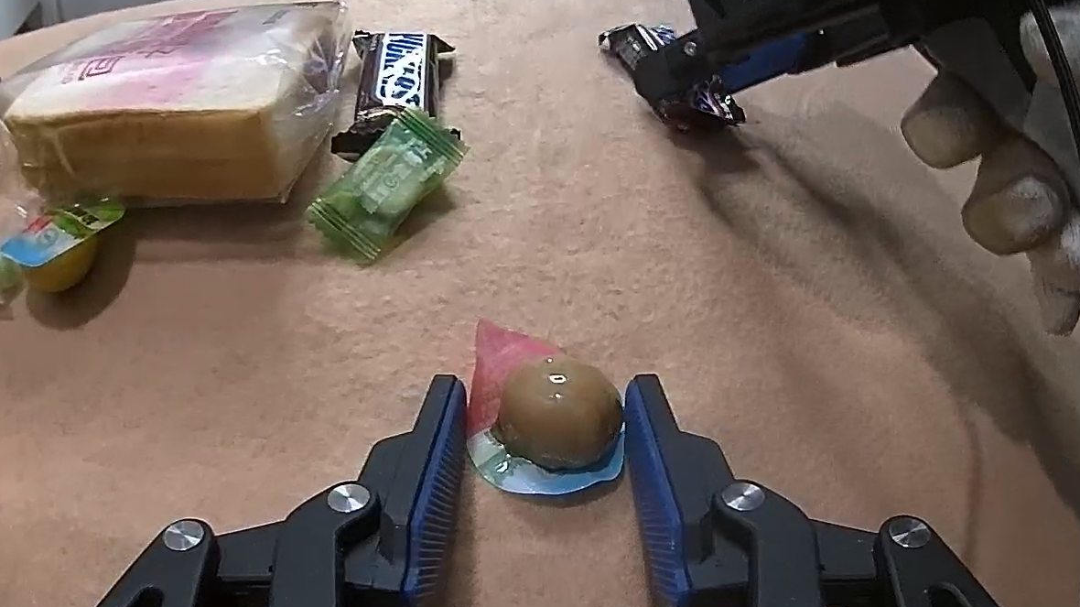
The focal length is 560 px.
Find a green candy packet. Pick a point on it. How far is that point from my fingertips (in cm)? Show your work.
Where the fingertips would meet: pixel (545, 392), depth ≈ 13.1 cm
Green candy packet: pixel (361, 210), depth ≈ 15.3 cm
Forward = object depth - fingertip depth = 15.3 - 13.1 = 2.2 cm
Right of the fingertips ≈ -5.2 cm
Down from the fingertips ≈ -4.5 cm
Total distance = √(forward² + right² + down²) = √(2.2² + (-5.2)² + (-4.5)²) = 7.2 cm
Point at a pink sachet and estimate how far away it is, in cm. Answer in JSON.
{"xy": [502, 350], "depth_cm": 14.0}
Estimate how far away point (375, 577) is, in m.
0.07
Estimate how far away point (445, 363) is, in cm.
13.6
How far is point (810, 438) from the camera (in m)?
0.14
